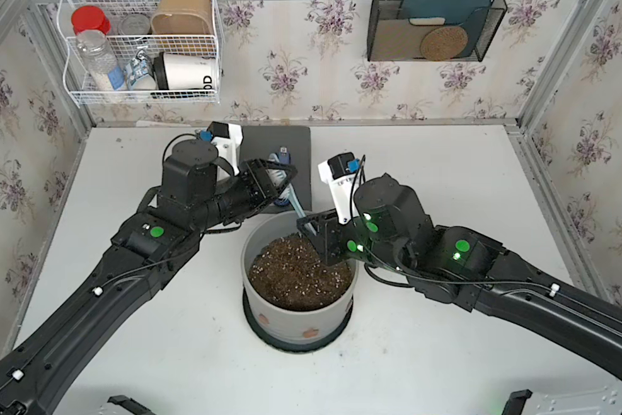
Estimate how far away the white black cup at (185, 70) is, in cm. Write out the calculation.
Edge pixels: (154, 70), (216, 70)
Actual size ≈ 12.2 cm
Size in pixels = 216 - 154 = 62 px
Focal length ≈ 460 px
Depth = focal length × actual size / size in pixels = 460 × 12.2 / 62 = 90.5 cm
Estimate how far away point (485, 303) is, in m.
0.482
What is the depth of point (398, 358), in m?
0.852
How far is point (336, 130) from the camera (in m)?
1.228
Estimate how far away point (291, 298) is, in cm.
81.2
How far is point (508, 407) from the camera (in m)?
0.688
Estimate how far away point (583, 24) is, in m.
1.028
